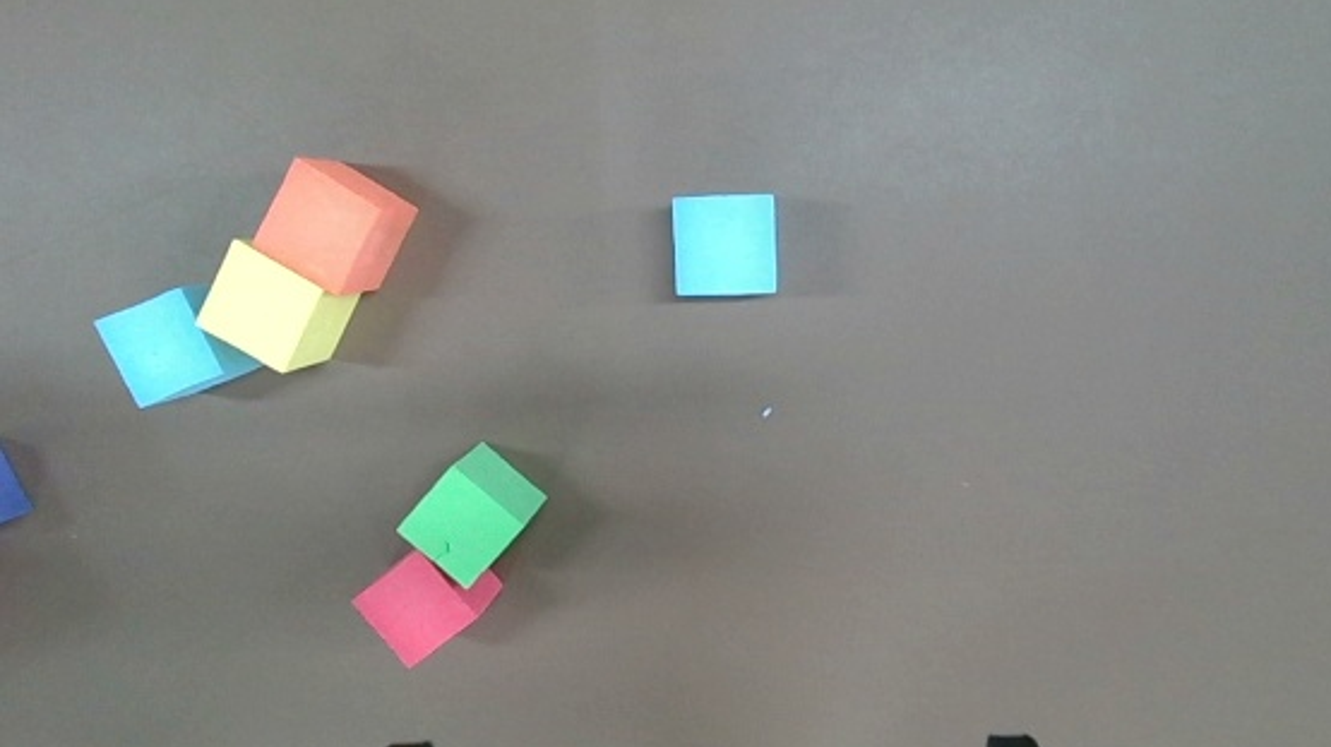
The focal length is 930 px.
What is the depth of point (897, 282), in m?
0.61
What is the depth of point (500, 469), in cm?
62.8
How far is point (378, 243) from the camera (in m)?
0.58
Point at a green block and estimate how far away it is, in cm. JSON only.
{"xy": [472, 515], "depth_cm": 58.9}
